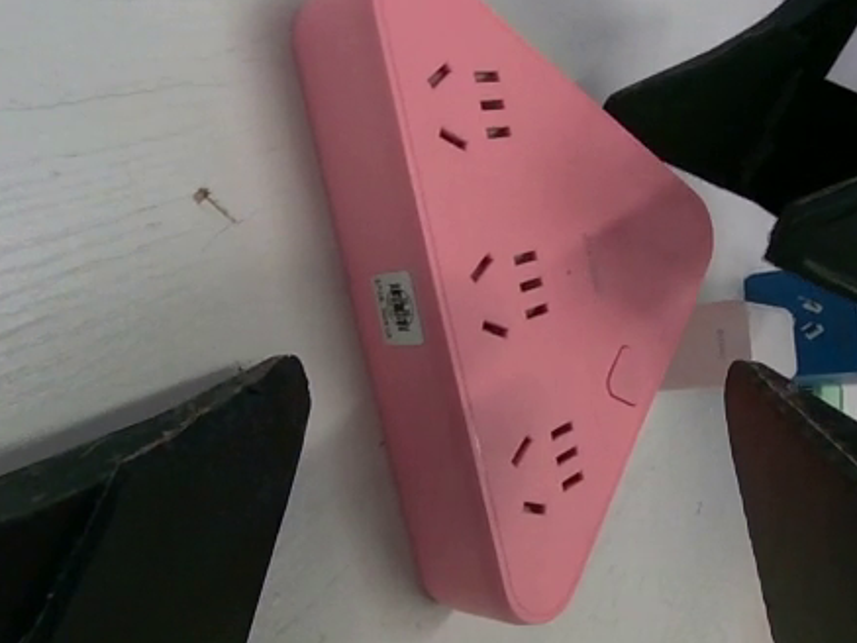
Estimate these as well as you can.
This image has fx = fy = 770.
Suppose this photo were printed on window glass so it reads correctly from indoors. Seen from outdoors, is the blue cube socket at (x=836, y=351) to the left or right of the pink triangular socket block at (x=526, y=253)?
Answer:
left
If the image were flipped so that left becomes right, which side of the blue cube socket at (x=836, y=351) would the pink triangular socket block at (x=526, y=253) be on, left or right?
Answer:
right
